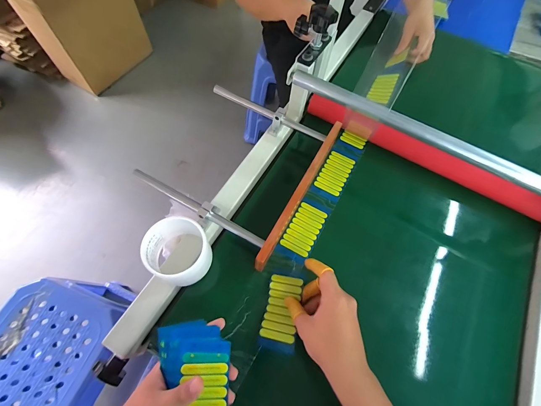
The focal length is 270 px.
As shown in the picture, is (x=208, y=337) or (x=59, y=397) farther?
(x=59, y=397)

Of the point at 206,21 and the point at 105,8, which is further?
the point at 206,21

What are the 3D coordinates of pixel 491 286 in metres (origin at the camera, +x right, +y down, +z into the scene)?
(0.380, 0.143, 0.467)

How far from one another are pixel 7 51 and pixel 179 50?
0.920 metres

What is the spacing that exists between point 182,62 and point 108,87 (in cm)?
48.1

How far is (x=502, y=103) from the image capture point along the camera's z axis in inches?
48.80

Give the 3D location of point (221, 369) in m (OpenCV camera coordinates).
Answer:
(-0.055, 0.190, 0.311)

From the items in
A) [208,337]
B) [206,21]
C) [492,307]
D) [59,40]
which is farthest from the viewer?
[206,21]

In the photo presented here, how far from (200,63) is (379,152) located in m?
1.585

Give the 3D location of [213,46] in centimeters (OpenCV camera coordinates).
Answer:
(-37.8, -103.3, 179.5)

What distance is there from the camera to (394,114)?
449 mm

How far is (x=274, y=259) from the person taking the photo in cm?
45.6

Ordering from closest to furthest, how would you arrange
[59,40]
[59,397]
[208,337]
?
1. [208,337]
2. [59,397]
3. [59,40]

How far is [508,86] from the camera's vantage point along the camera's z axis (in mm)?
1237

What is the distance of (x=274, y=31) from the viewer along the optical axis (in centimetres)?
96.2

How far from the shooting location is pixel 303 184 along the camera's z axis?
449 mm

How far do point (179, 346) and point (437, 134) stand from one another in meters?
0.471

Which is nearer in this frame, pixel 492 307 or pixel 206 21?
pixel 492 307

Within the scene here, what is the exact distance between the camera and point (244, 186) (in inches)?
19.62

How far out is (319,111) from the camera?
58.3cm

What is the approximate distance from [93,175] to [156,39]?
3.346 feet

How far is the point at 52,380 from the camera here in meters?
0.612

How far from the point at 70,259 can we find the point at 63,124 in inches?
34.03
